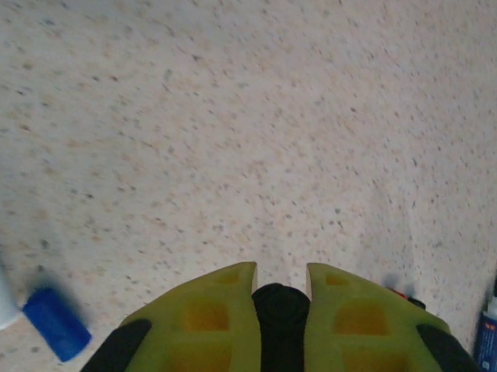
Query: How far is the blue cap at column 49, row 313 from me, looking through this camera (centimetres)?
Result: 16.1 cm
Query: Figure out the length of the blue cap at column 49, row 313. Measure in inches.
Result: 1.4 in
